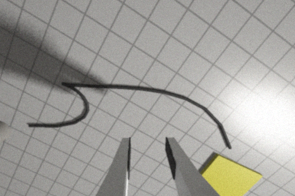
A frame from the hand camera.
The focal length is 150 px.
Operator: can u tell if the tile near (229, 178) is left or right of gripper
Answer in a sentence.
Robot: With respect to the fingers, the tile near (229, 178) is located on the right.
